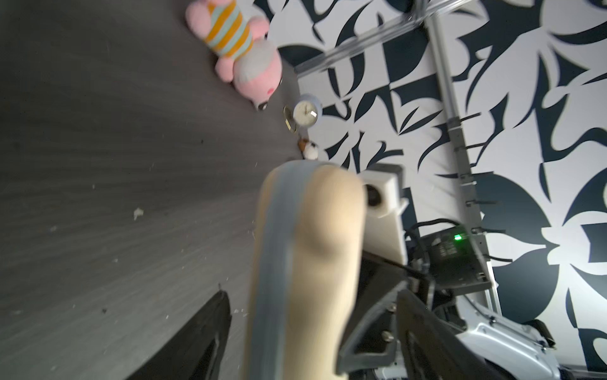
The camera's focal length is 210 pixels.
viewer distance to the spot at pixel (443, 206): 66.7 cm
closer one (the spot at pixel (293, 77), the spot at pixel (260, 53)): The spot at pixel (260, 53)
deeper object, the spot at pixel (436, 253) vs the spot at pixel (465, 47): The spot at pixel (465, 47)
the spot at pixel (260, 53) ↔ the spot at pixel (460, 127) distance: 57.9 cm
